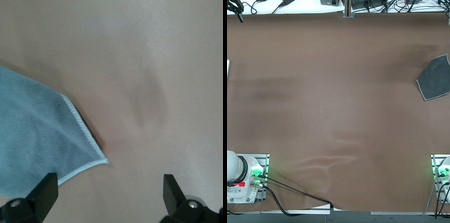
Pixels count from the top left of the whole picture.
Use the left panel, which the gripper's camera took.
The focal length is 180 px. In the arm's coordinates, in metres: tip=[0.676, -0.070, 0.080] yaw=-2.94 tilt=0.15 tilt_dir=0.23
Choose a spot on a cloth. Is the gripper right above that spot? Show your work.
Cloth: pixel (26, 139)
Spot straight below the gripper: (124, 149)
Gap right in the image ≈ -0.143 m
Gap up in the image ≈ 0.011 m
Image right, in the arm's axes = (cos(yaw), sin(yaw)) = (cos(-2.94), sin(-2.94)) = (-0.980, -0.200)
Image up, in the arm's axes = (-sin(yaw), cos(yaw)) = (0.200, -0.980)
Move = gap right × image right + gap up × image up = -0.143 × (-0.980, -0.200) + 0.011 × (0.200, -0.980) = (0.142, 0.018) m
Target = tip + move = (0.676, -0.070) + (0.142, 0.018) = (0.818, -0.052) m
Length of the move = √(0.142² + 0.018²) = 0.143 m
Lined up (within 0.02 m)? 0.143 ≥ 0.02, so no
